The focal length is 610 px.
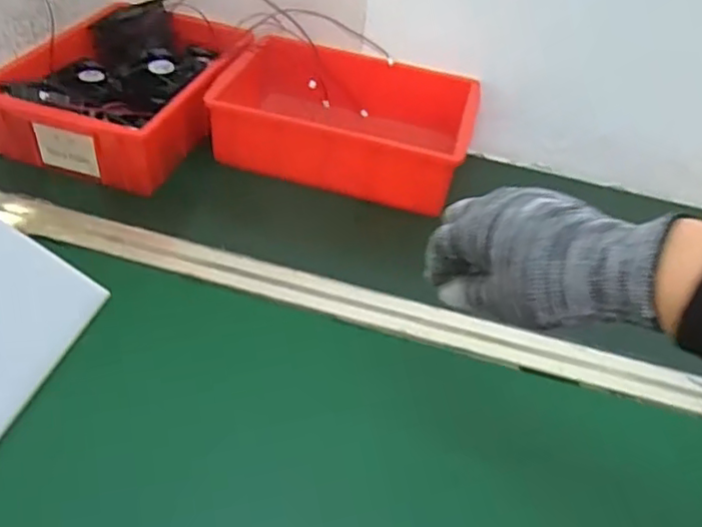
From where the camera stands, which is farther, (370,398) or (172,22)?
(172,22)

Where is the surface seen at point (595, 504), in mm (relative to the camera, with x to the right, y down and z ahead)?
(193, 190, 478)

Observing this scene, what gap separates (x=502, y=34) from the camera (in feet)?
3.25

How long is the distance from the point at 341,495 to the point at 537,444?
17.4cm

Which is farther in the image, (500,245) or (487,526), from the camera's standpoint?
(487,526)

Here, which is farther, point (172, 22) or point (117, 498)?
point (172, 22)

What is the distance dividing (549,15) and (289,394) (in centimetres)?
76.0

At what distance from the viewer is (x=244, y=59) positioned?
73.5 centimetres

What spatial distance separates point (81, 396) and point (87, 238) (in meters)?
0.19

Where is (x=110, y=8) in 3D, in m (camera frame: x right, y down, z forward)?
(-0.317, -0.336, 0.801)

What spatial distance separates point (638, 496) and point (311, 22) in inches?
25.36

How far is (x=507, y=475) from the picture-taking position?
0.52m

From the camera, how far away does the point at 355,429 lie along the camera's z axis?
55.0cm

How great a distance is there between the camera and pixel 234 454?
0.52m

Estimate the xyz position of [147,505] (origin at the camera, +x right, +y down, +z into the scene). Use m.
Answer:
(-0.159, 0.189, 0.474)

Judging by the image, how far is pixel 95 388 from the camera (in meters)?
0.49

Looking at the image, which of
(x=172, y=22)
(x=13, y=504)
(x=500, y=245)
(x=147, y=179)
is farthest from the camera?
(x=172, y=22)

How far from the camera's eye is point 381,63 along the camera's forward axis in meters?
0.79

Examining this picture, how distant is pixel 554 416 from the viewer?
1.688 ft

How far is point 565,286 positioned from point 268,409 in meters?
0.33

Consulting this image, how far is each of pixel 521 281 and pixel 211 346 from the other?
0.33 meters

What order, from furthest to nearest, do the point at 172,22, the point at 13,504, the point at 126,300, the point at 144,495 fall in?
the point at 172,22 → the point at 126,300 → the point at 144,495 → the point at 13,504

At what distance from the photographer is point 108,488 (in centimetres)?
46.3
